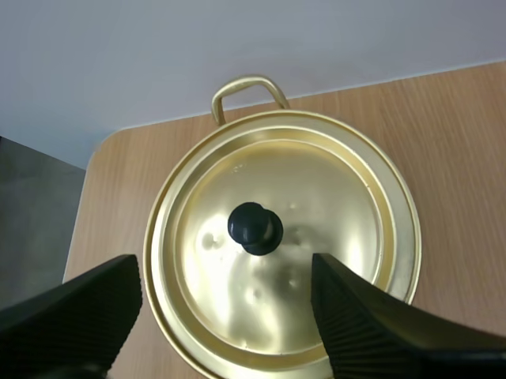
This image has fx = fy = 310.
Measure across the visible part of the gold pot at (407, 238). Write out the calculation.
Real size ≈ 17.0 cm
Opposite edges: (144, 244), (421, 244)
Size in the image = 421 − 144 = 277 px
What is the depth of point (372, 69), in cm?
26.0
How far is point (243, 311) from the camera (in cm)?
17.6
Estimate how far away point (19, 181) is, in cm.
160.4
